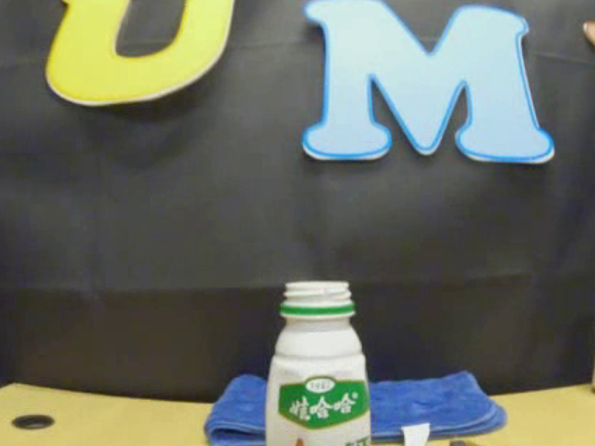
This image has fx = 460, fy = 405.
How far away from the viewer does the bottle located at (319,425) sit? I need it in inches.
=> approx. 8.1in
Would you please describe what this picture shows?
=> An uncapped white bottle with a green label stands in front of a folded blue cloth on a yellowish table, with a dark backdrop bearing large yellow and light blue letters behind it.
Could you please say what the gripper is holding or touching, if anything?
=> I can't tell whether it is holding or touching anything, because no gripper can be clearly made out in the photo.
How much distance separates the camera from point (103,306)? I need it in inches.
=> approx. 23.1in
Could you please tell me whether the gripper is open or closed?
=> Can't tell; it isn't clearly visible.
